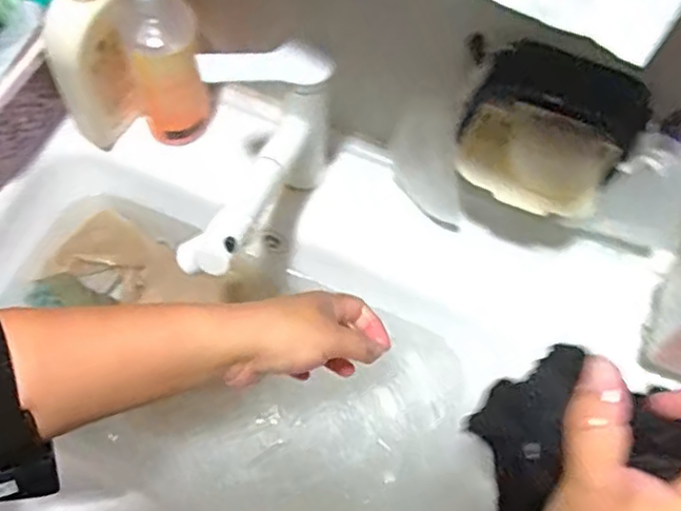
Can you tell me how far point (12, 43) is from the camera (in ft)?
1.975

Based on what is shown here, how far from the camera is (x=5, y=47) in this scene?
0.597m

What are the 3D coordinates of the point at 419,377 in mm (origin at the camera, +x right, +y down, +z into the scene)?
(76, 124, 675)

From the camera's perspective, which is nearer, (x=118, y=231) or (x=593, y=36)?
(x=593, y=36)

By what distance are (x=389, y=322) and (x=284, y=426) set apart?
148 mm

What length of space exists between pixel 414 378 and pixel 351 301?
8.90 inches

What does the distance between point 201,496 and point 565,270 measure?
0.405 meters

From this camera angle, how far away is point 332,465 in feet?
2.092

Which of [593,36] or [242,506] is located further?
[242,506]

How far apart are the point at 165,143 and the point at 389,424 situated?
360 mm

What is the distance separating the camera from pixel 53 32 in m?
0.574

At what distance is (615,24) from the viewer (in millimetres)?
291

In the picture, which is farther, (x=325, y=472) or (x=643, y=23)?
(x=325, y=472)

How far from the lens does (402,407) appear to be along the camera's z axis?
66.8cm

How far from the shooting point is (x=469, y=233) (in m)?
0.690

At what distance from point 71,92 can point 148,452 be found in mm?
354

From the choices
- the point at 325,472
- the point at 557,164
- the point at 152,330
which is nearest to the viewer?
the point at 152,330

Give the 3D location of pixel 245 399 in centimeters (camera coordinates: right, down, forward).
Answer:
(-9.7, 14.7, 65.9)

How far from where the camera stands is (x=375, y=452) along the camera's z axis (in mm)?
648

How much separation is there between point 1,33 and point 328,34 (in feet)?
1.037

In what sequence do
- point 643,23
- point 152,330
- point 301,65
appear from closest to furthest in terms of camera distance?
1. point 643,23
2. point 152,330
3. point 301,65

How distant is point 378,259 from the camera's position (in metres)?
0.693

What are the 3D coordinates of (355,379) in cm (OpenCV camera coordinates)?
(1.3, 12.7, 67.5)
